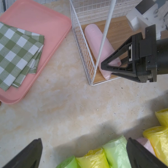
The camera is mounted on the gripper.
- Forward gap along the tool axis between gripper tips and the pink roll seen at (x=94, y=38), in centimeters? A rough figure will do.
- 22 cm.
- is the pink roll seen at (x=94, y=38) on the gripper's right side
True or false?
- True.
